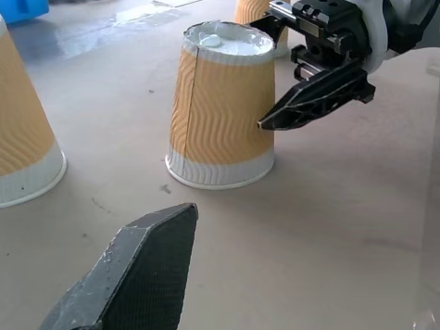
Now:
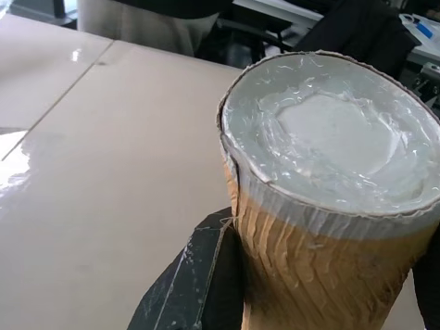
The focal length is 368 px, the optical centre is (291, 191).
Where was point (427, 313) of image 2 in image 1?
on the gripper
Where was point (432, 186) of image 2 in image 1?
moved
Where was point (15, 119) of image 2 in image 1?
[169, 1]
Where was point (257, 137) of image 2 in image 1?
moved
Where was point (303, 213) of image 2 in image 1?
moved
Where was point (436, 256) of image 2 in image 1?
on the gripper
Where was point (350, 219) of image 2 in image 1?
moved
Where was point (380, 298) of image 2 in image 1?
on the gripper
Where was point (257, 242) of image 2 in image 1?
moved
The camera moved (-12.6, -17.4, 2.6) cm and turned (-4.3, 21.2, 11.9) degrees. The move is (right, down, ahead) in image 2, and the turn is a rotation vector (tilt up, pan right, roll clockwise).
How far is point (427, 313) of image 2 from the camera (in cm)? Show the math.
Match in image 1: it moves with the camera, so can't triangulate
Depth: about 8.0 cm
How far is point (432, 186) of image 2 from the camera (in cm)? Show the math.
Match in image 1: it moved, so can't triangulate
Depth: about 7.2 cm
